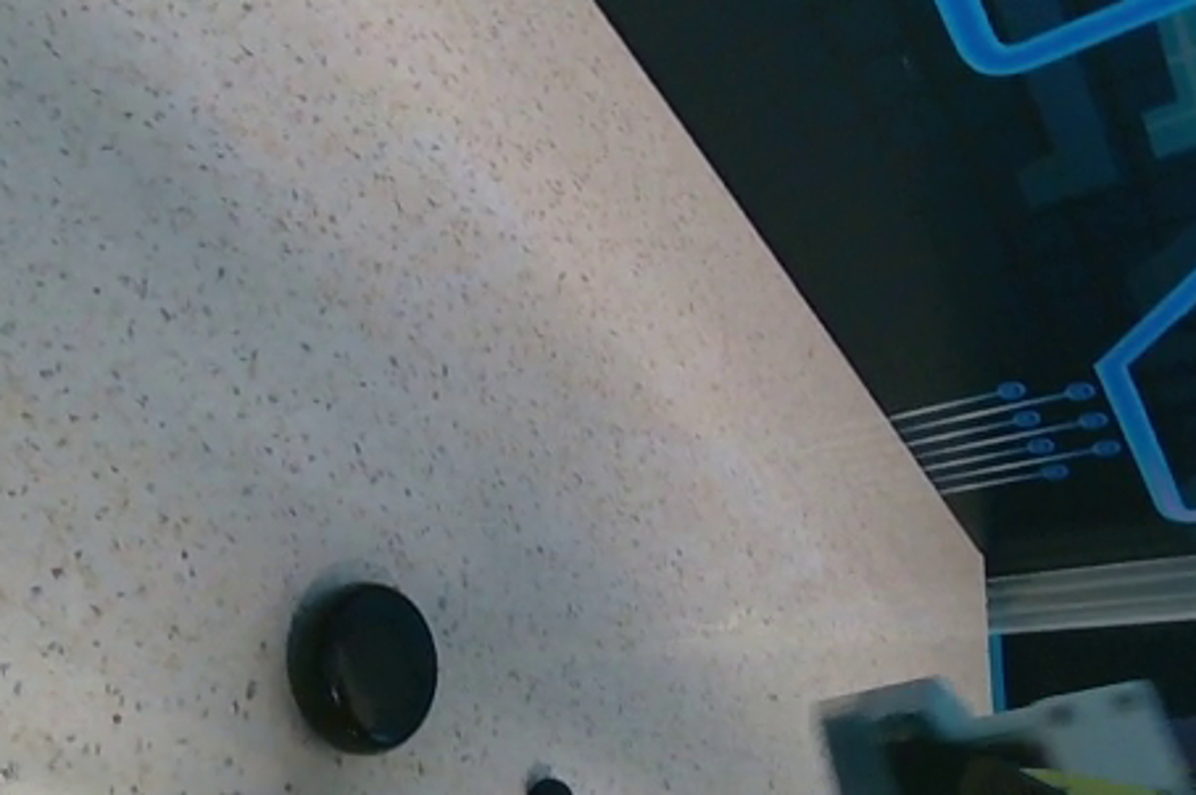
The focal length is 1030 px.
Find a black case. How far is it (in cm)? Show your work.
Position in the image: (367, 667)
Endpoints: (360, 583), (360, 754)
Size in pixels = 754 - 583 = 171 px
Real size: about 4.7 cm
Distance = focal length * real size / size in pixels = 1030 * 4.7 / 171 = 28.3 cm
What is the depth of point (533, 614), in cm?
38.4
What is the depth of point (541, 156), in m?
0.458
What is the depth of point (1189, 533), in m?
0.809
